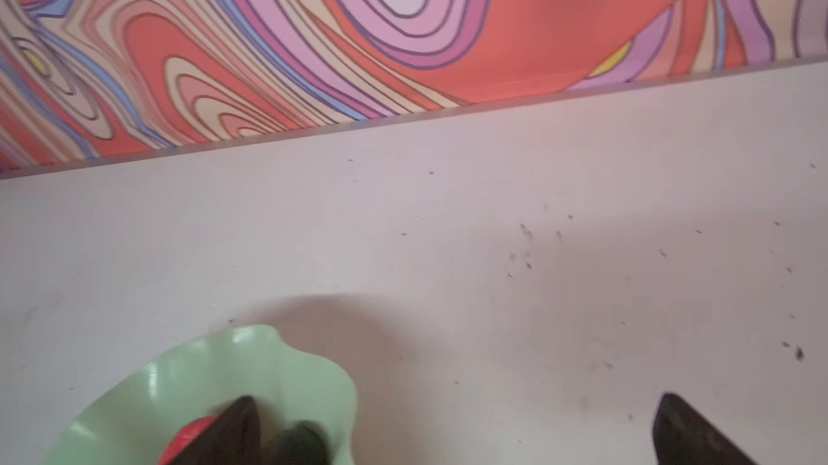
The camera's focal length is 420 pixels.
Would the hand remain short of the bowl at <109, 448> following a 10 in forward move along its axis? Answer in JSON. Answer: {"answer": false}
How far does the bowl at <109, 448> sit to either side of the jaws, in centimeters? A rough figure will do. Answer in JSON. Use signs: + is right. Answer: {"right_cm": -21}
